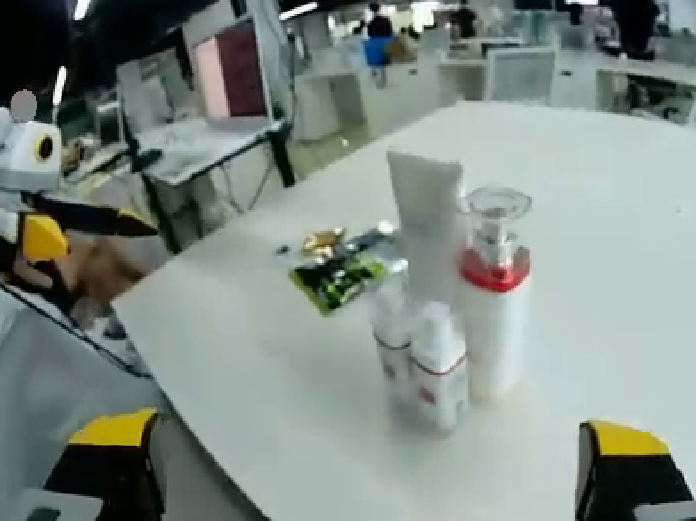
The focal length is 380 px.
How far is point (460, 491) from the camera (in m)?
0.21
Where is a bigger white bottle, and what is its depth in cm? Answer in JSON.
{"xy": [492, 260], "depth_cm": 20.5}
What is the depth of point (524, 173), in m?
0.61
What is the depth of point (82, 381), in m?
0.25
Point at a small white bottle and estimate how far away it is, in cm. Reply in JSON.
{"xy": [437, 335], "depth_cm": 20.3}
